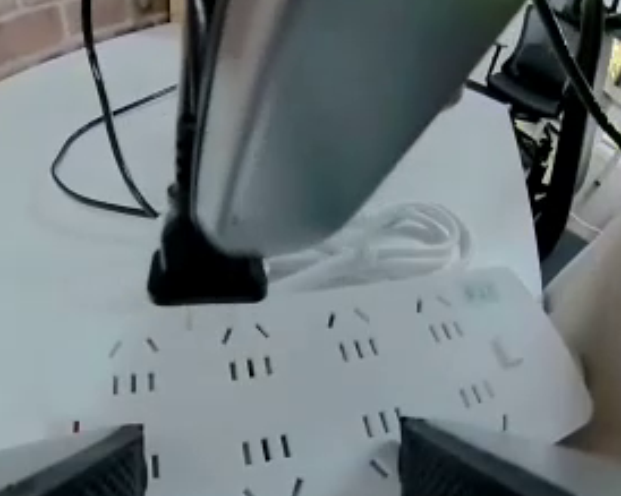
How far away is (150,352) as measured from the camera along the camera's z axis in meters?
0.101

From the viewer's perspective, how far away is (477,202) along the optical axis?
295 mm

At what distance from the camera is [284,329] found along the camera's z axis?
5.41 inches

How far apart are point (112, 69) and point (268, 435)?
44.1 cm

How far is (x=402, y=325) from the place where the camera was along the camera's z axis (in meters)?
0.143

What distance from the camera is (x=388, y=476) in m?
0.099

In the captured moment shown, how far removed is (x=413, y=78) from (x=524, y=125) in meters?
3.524

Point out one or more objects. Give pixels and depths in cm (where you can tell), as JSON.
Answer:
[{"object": "white power strip", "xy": [338, 377], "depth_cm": 12.8}, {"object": "plug", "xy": [209, 266]}]

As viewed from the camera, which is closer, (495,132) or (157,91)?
(157,91)

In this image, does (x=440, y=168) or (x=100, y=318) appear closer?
(x=100, y=318)

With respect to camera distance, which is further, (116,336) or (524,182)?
(524,182)

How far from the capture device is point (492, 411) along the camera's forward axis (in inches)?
4.87

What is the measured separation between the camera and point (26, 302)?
140 mm

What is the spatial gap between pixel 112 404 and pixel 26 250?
13.6 cm

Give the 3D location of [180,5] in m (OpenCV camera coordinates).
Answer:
(-0.221, -0.438, 0.515)

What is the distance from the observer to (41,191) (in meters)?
0.195

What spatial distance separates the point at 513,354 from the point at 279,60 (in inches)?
6.23

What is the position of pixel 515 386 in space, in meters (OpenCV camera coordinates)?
(0.088, 0.057, 0.130)
